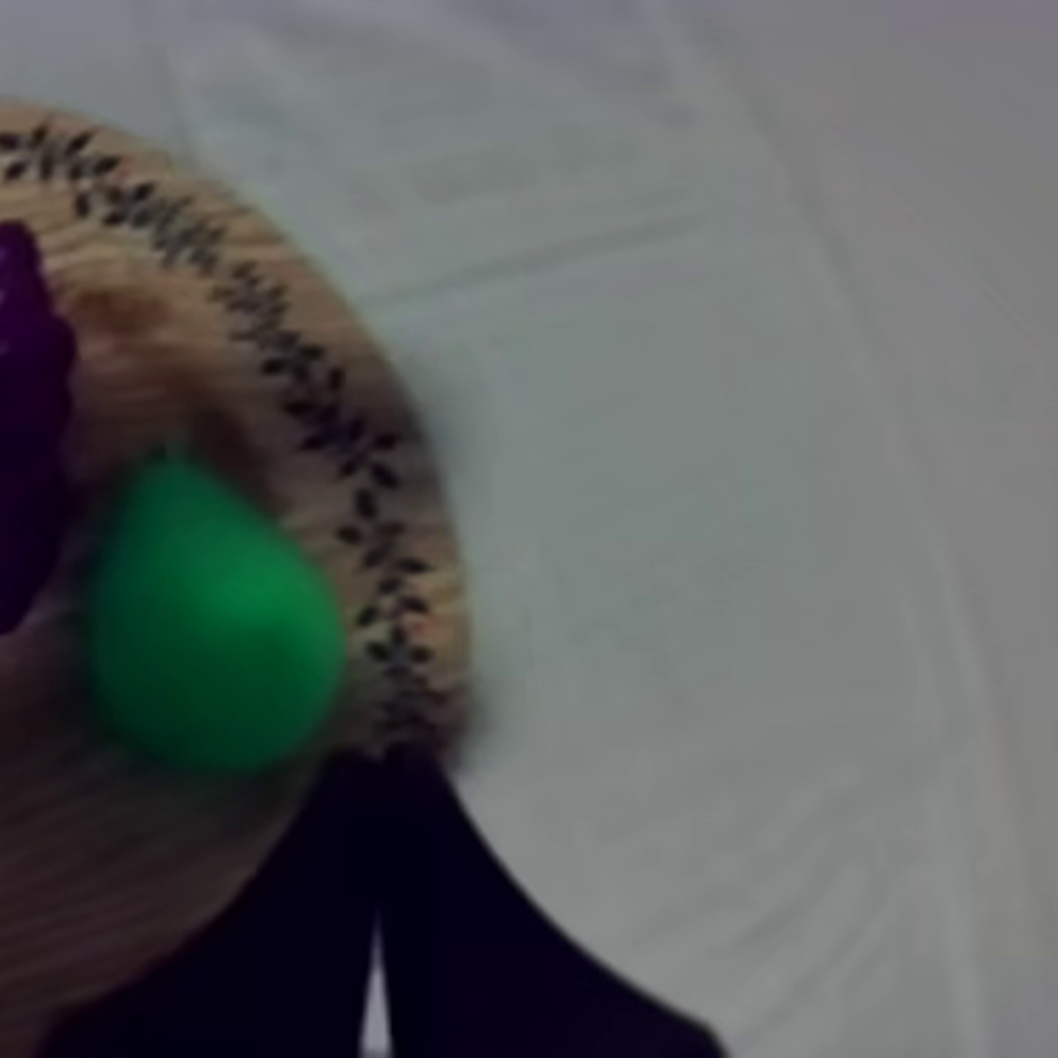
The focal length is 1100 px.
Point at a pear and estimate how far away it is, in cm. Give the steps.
Position in the image: (209, 626)
Endpoints: (94, 574), (341, 682)
Size in pixels = √((341 - 94)² + (682 - 574)²) = 270 px
Real size ≈ 6.2 cm
Depth = focal length · real size / size in pixels = 1100 · 6.2 / 270 = 25.3 cm
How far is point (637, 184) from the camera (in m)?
0.362
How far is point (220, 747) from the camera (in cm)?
24.1
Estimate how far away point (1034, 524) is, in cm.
36.9
